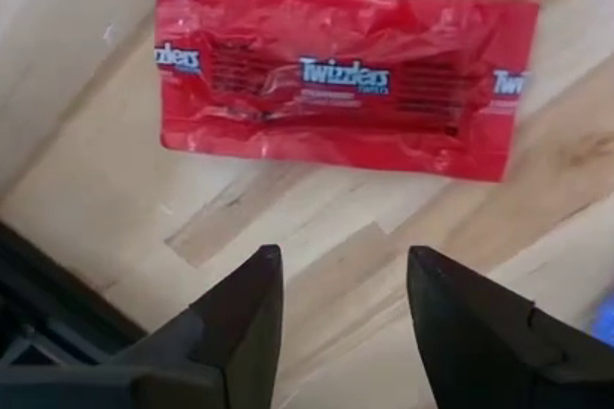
**Question:** Is the red candy located at (343, 78) still farther away than 3 cm along the line the tool tip is pointing?
**Answer:** yes

**Question:** does the gripper's pointing line pass within 2 cm of the red candy located at (343, 78)
**Answer:** no

